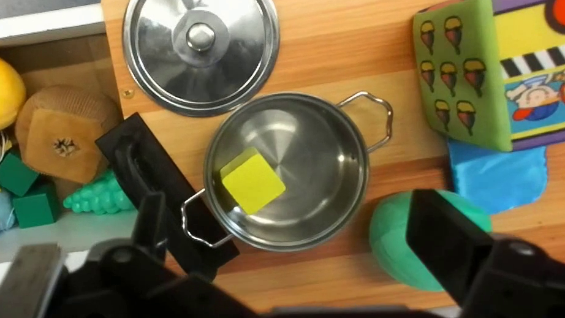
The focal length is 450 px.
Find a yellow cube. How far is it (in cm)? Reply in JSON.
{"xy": [253, 181], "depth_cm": 29.3}
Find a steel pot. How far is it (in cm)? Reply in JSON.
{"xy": [310, 172], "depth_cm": 31.7}
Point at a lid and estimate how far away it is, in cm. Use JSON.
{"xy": [209, 54], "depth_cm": 30.0}
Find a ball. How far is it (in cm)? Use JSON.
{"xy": [391, 242], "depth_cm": 29.2}
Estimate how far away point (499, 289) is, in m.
0.09
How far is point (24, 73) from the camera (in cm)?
37.7
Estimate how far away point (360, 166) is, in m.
0.30
